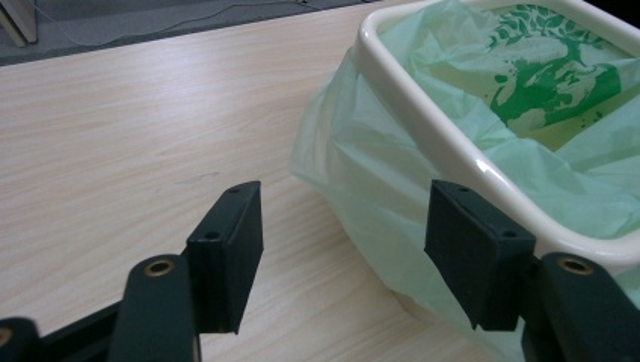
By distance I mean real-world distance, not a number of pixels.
* **dist the spot at pixel 248,98 to the spot at pixel 203,97:** 4.5 cm.
* **farther from camera (the spot at pixel 224,278 vs the spot at pixel 248,98):** The spot at pixel 248,98.
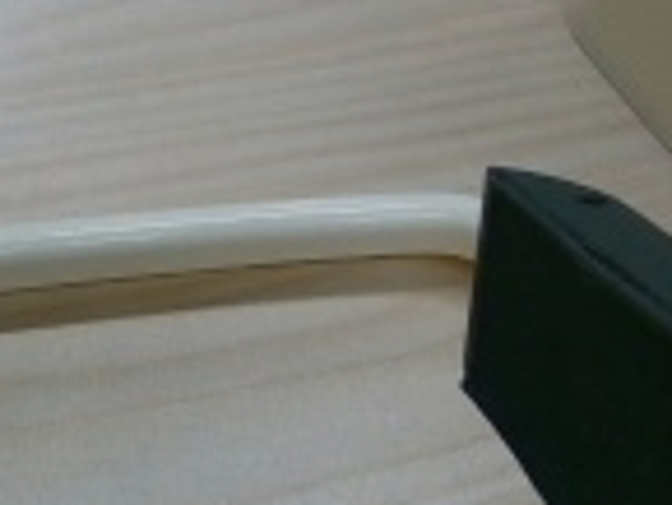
* **dist the spot at pixel 414,173 to the spot at pixel 229,451:** 8.1 cm.
* **farther from camera (the spot at pixel 229,451 vs the spot at pixel 563,382):** The spot at pixel 229,451.
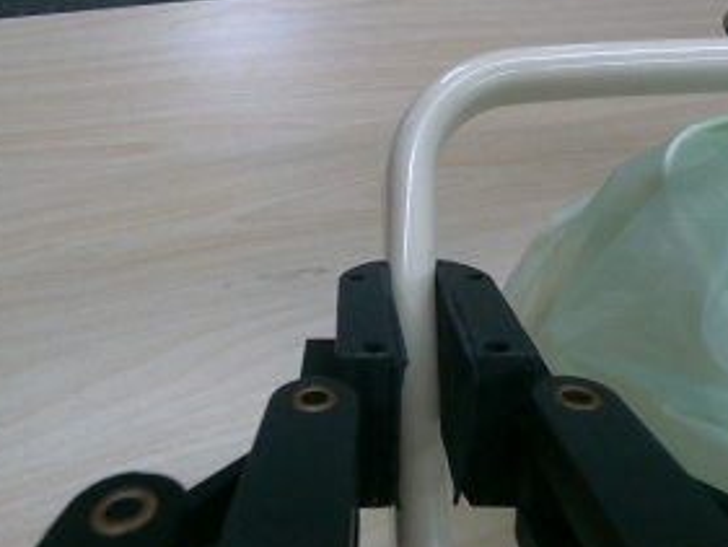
* **dist the spot at pixel 579,110 to the spot at pixel 335,141:** 15.7 cm.
* **farther from camera (the spot at pixel 112,330 vs the spot at pixel 579,110):** The spot at pixel 579,110.
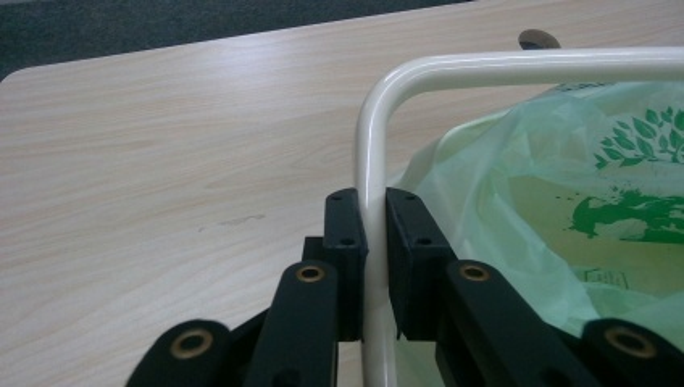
* **dist the spot at pixel 470,50 to the spot at pixel 239,115:** 26.0 cm.
* **farther from camera (the spot at pixel 557,134 vs the spot at pixel 470,50):** The spot at pixel 470,50.
